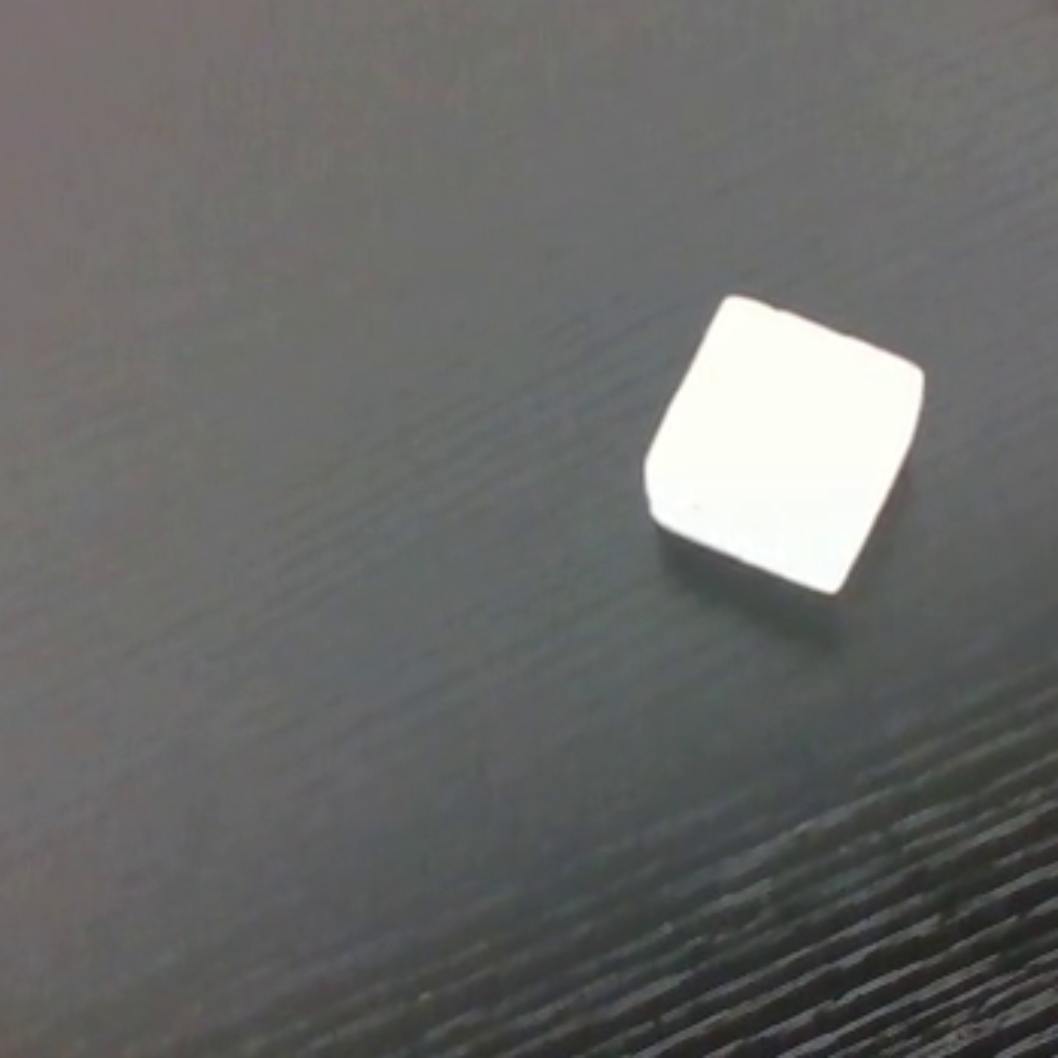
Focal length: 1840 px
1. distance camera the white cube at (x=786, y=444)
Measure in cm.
31.0 cm
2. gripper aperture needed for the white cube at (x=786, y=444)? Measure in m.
0.039 m
